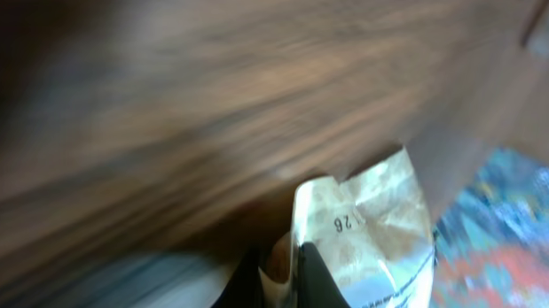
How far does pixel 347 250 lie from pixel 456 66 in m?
0.12

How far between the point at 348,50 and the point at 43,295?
0.09m

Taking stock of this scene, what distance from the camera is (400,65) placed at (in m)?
0.11

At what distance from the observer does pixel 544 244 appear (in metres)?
0.65

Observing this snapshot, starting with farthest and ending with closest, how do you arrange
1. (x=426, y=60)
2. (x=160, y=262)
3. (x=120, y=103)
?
(x=426, y=60) → (x=160, y=262) → (x=120, y=103)

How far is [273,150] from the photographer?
0.259 ft

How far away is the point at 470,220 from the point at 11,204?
92.7cm

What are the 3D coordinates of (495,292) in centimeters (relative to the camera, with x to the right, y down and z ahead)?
(59.8, 37.6, 76.2)

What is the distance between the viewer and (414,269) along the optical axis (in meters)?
0.12

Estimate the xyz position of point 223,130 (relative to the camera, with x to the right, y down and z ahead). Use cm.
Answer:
(-1.1, -0.5, 6.3)

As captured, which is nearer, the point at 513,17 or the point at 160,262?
the point at 160,262

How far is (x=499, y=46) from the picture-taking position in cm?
20.7

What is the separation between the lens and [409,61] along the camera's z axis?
0.11 meters

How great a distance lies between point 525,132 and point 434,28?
2.262 feet

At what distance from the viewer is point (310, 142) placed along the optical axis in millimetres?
90

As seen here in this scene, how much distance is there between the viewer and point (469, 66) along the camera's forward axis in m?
0.18

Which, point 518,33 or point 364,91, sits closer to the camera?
point 364,91

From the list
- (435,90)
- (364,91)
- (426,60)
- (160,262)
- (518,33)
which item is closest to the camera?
(160,262)

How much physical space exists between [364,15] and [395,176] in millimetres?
86

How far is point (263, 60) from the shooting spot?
62 millimetres

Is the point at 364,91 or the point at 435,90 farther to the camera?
the point at 435,90

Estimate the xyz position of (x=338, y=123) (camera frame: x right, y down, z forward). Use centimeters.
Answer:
(2.1, -1.0, 9.7)

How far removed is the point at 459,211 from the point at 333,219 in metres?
0.83
